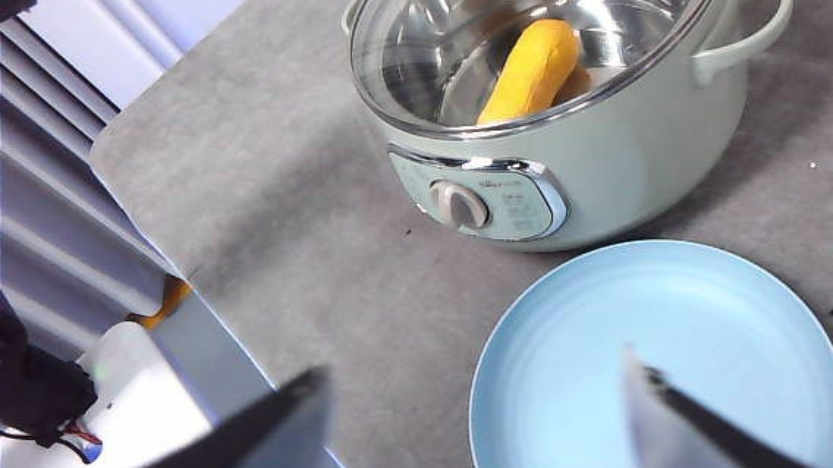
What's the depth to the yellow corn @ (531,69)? Depth: 17.5 inches.
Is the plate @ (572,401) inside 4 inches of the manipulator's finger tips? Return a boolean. False
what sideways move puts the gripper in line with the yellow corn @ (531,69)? Maybe 1.4 inches to the right.
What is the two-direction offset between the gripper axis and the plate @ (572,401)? Move 2.2 inches to the right and 6.0 inches down.
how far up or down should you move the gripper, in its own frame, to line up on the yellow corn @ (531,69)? You need 1.0 inches up.
